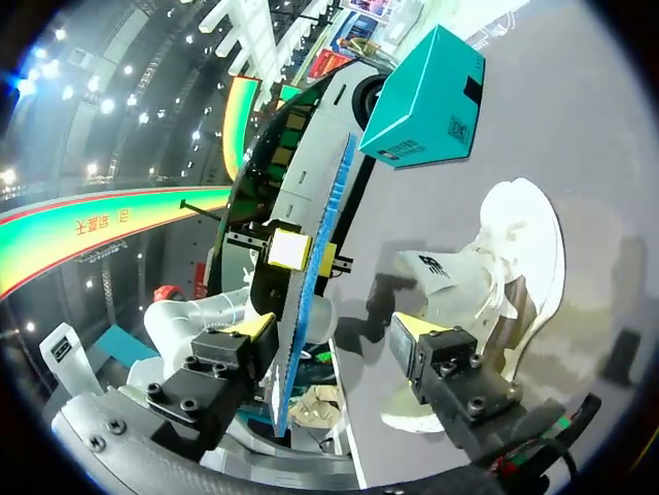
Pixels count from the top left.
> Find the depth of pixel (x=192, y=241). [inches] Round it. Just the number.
189
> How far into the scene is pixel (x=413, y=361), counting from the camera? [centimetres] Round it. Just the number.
9
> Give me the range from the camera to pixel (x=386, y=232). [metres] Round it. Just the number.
0.59
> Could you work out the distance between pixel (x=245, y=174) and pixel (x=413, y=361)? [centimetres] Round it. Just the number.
276
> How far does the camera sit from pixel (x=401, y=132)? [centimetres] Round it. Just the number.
38
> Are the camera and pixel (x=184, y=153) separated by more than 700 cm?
no
